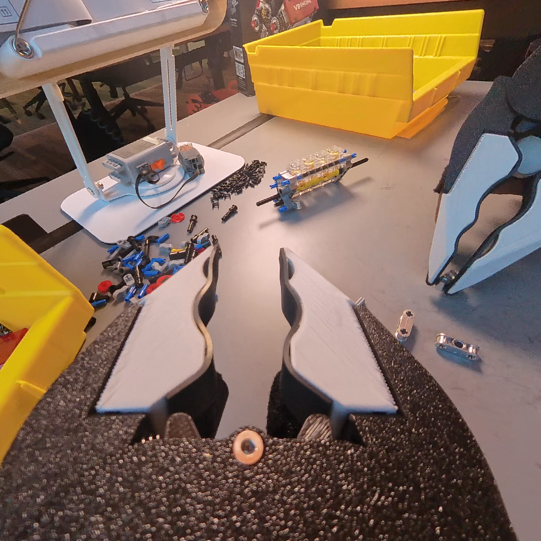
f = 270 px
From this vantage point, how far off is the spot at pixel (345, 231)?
~27.4 centimetres
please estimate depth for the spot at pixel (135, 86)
~314.4 centimetres
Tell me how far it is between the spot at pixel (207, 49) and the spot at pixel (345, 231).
~212.0 centimetres
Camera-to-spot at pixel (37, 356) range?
~14.3 centimetres
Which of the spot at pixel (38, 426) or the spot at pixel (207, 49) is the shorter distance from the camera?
The spot at pixel (38, 426)
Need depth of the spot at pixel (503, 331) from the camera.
~19.1 centimetres
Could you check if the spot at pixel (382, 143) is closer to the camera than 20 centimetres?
No
